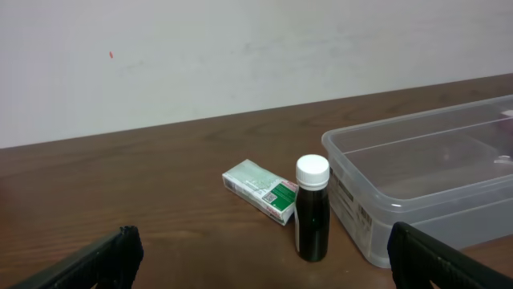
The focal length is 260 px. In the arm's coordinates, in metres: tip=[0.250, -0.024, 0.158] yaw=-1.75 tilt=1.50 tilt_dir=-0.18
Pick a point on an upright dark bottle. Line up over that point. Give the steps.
Upright dark bottle: at (313, 212)
Where the gripper would land: below the picture
Gap right in the picture: about 0.044 m
Gap up in the picture: about 0.112 m
Picture right, in the arm's axes = (cos(yaw), sin(yaw)) = (cos(-1.75), sin(-1.75)) = (-0.178, -0.984)
Picture up, in the arm's axes = (-sin(yaw), cos(yaw)) = (0.984, -0.178)
Move = gap right * picture right + gap up * picture up = 0.044 * (-0.178, -0.984) + 0.112 * (0.984, -0.178) = (0.102, -0.063) m
Goal = tip + move = (0.250, -0.024) + (0.102, -0.063) = (0.352, -0.087) m
Length of the move = sqrt(0.102^2 + (-0.063)^2) = 0.120 m
Lined up before the move (within 0.02 m)? 0.120 >= 0.02, so no
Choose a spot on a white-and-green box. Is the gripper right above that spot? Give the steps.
White-and-green box: at (260, 189)
Where the gripper would land: below the picture
Gap right in the picture: about -0.006 m
Gap up in the picture: about 0.197 m
Picture right, in the arm's axes = (cos(yaw), sin(yaw)) = (cos(-1.75), sin(-1.75)) = (-0.178, -0.984)
Picture up, in the arm's axes = (-sin(yaw), cos(yaw)) = (0.984, -0.178)
Move = gap right * picture right + gap up * picture up = -0.006 * (-0.178, -0.984) + 0.197 * (0.984, -0.178) = (0.195, -0.029) m
Goal = tip + move = (0.250, -0.024) + (0.195, -0.029) = (0.445, -0.053) m
Length of the move = sqrt(0.195^2 + (-0.029)^2) = 0.197 m
Lined up (within 0.02 m)? 0.197 >= 0.02, so no
